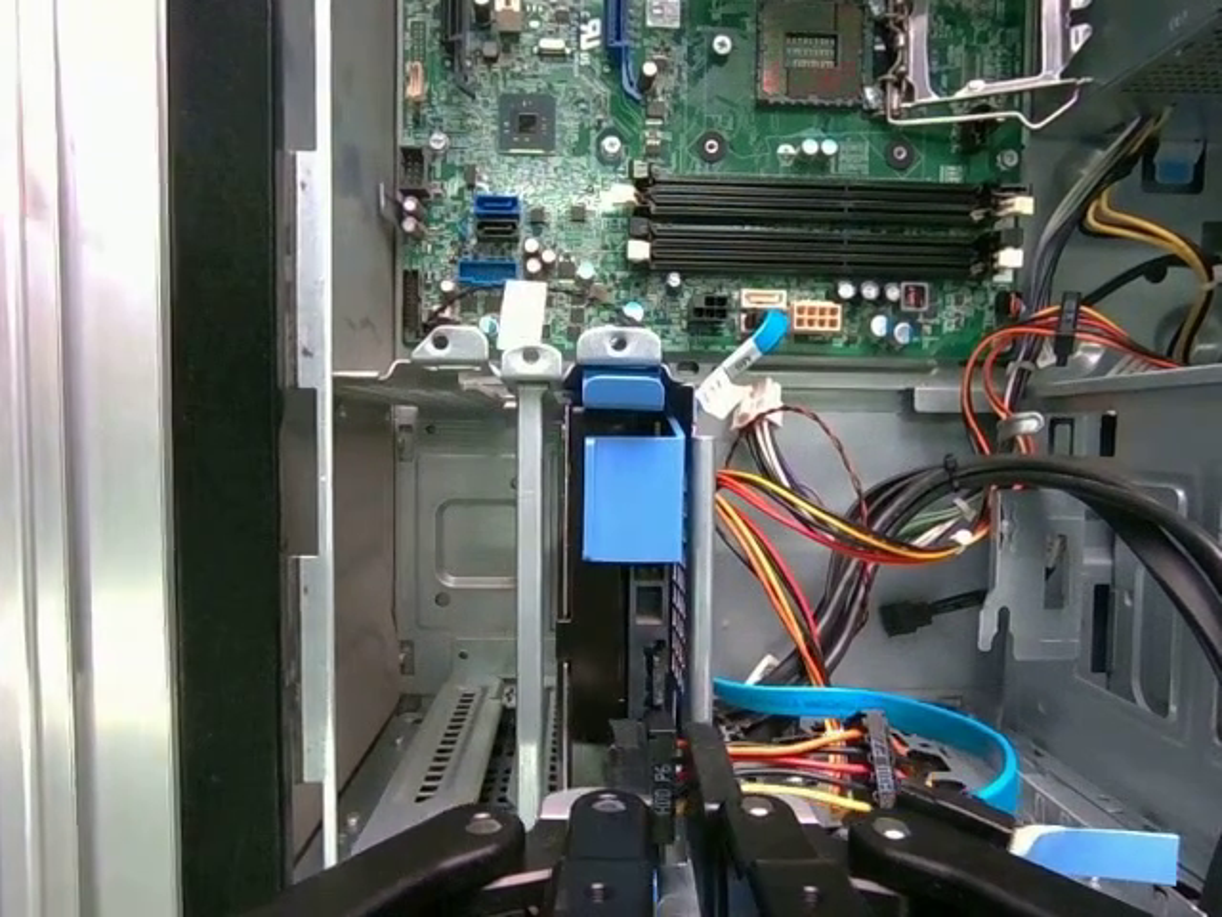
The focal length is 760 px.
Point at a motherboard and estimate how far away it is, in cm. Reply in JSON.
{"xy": [690, 163], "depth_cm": 29.3}
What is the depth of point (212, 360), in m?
0.136
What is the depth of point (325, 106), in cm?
14.1
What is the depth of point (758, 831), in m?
0.103
